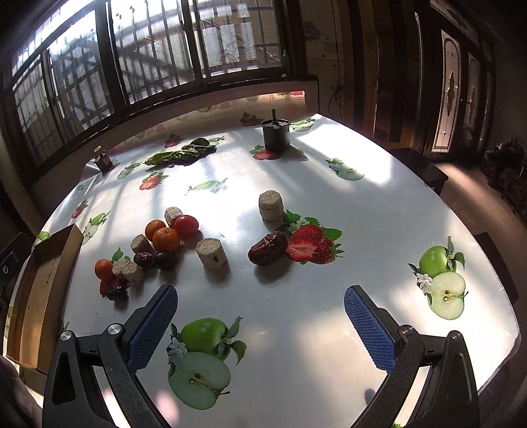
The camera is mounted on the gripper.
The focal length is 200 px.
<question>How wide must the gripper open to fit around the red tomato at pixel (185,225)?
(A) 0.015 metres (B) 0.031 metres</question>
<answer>B</answer>
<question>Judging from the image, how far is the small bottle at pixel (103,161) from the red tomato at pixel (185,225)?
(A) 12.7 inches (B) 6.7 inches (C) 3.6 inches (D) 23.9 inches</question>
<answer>D</answer>
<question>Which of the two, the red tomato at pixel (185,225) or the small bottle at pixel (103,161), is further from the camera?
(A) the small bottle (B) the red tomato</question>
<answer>A</answer>
